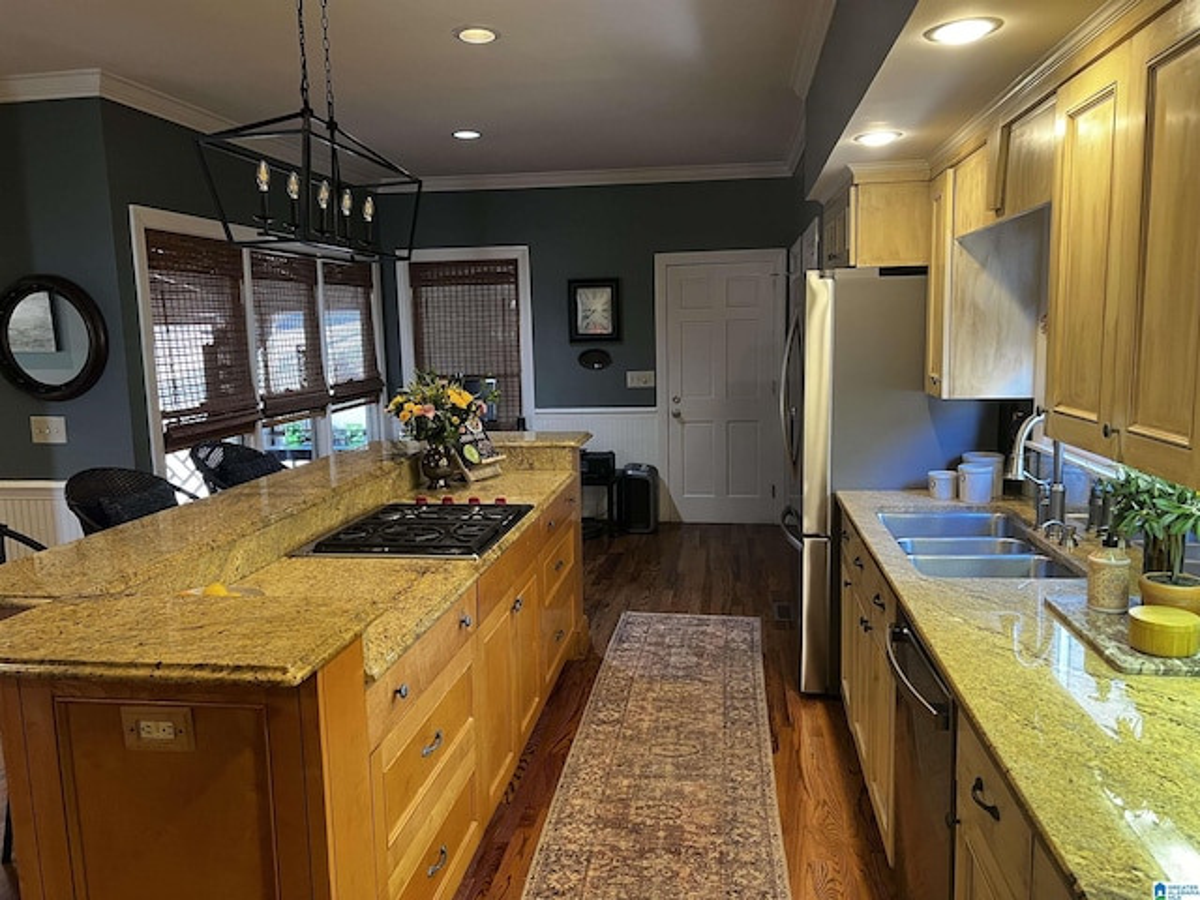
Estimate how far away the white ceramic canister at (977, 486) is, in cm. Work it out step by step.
Opposite edges: (975, 463), (975, 504)
True size: about 14.2 cm
Size in pixels = 504 - 463 = 41 px
Focal length: about 860 px
Distance = focal length * true size / size in pixels = 860 * 14.2 / 41 = 297.9 cm
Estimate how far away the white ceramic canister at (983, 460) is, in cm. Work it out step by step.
Opposite edges: (962, 453), (1001, 497)
True size: about 20.9 cm
Size in pixels = sqrt((1001 - 962)^2 + (497 - 453)^2) = 59 px
Distance = focal length * true size / size in pixels = 860 * 20.9 / 59 = 304.6 cm
